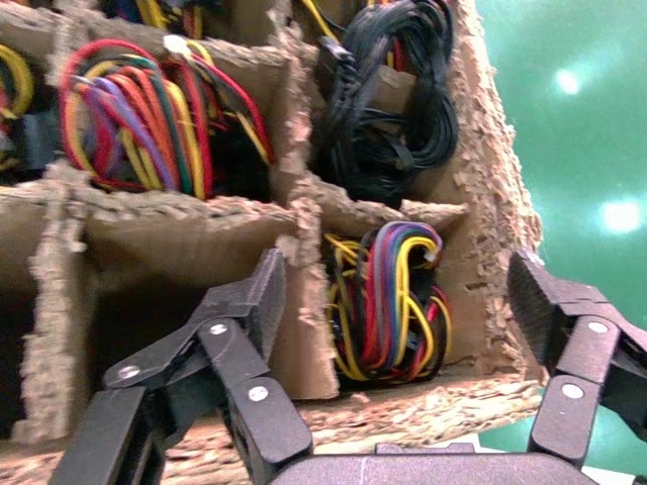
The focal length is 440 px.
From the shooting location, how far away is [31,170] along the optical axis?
0.19m

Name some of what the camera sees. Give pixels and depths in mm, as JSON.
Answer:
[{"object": "wired power supply", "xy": [385, 302], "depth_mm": 188}]

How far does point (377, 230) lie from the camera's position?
20.7 centimetres

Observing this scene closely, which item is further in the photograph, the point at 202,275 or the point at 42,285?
the point at 202,275

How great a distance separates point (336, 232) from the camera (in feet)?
0.73

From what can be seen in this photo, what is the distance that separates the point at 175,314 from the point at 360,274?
0.17 metres

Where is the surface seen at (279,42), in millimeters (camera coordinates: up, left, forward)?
(100, 22, 225)

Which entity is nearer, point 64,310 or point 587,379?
point 587,379

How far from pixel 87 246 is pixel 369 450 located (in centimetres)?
13.7

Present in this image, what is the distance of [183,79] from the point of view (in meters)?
0.19

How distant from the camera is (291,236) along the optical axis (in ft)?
0.63

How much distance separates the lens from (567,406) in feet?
0.26

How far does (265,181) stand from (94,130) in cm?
8.2

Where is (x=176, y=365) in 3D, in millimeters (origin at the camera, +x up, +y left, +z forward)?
(-27, 33, 101)

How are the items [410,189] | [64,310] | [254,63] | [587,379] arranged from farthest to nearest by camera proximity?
[410,189] → [254,63] → [64,310] → [587,379]

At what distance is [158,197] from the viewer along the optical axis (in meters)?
0.18

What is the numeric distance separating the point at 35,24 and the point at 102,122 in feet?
0.17

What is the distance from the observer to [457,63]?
0.24 metres
